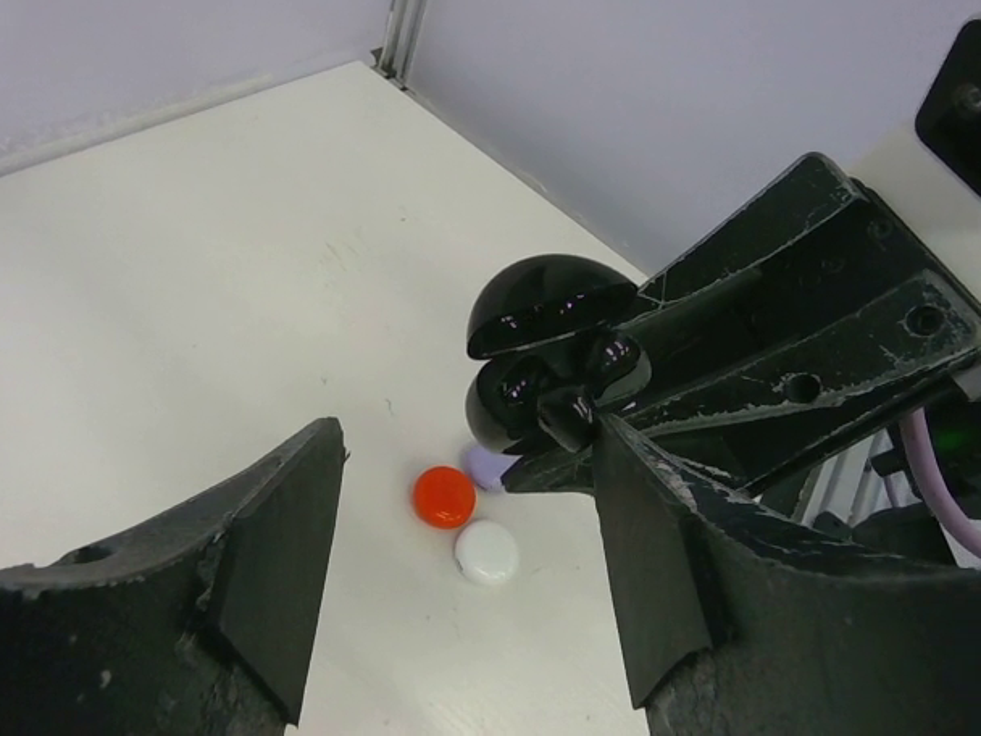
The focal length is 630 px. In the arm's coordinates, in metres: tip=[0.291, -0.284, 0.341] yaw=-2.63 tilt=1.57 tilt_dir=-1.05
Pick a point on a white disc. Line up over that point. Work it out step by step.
White disc: pixel (484, 549)
Where the gripper would land: (324, 701)
Gap right in the image ≈ 0.102 m
Gap up in the image ≈ 0.104 m
Image right, in the arm's axes = (cos(yaw), sin(yaw)) = (cos(-2.63), sin(-2.63)) = (-0.872, -0.490)
Image up, in the arm's axes = (-sin(yaw), cos(yaw)) = (0.490, -0.872)
Move = gap right × image right + gap up × image up = 0.102 × (-0.872, -0.490) + 0.104 × (0.490, -0.872) = (-0.038, -0.141) m
Goal = tip + move = (0.291, -0.284) + (-0.038, -0.141) = (0.253, -0.425) m
Length of the move = √((-0.038)² + (-0.141)²) = 0.146 m
Lined up before moving (within 0.02 m)? 0.146 ≥ 0.02, so no
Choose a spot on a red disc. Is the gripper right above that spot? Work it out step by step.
Red disc: pixel (444, 493)
Where the gripper would land: (324, 701)
Gap right in the image ≈ 0.069 m
Gap up in the image ≈ 0.143 m
Image right, in the arm's axes = (cos(yaw), sin(yaw)) = (cos(-2.63), sin(-2.63)) = (-0.872, -0.490)
Image up, in the arm's axes = (-sin(yaw), cos(yaw)) = (0.490, -0.872)
Move = gap right × image right + gap up × image up = 0.069 × (-0.872, -0.490) + 0.143 × (0.490, -0.872) = (0.010, -0.159) m
Goal = tip + move = (0.291, -0.284) + (0.010, -0.159) = (0.301, -0.443) m
Length of the move = √(0.010² + (-0.159)²) = 0.159 m
Lined up (within 0.02 m)? 0.159 ≥ 0.02, so no
